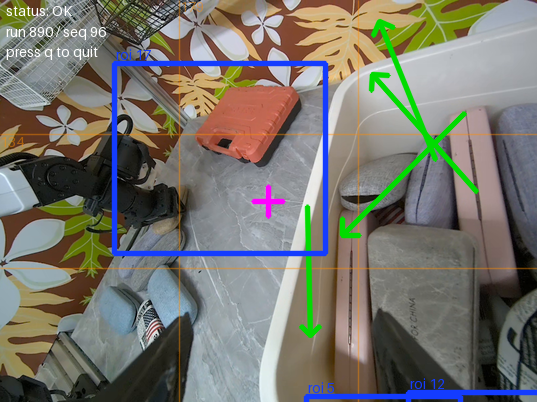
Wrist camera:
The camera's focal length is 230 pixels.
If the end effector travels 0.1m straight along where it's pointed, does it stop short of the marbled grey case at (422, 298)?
No
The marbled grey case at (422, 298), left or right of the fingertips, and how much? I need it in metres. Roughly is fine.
Right by 0.11m
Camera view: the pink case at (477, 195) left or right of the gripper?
Right
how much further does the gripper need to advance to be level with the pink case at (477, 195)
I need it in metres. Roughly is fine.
0.11m
